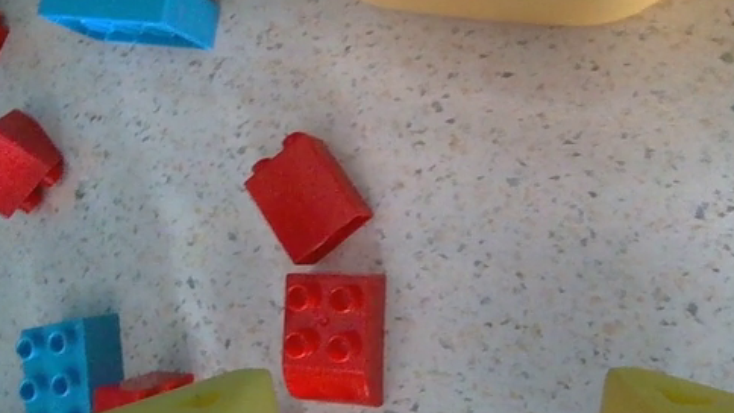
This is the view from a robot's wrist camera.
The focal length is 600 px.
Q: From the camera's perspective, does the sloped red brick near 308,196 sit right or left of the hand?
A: Left.
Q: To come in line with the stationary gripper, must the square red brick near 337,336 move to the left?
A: No.
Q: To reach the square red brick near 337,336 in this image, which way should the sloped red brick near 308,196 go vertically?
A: Down.
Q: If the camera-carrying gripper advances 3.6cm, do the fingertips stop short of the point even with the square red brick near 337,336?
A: Yes.
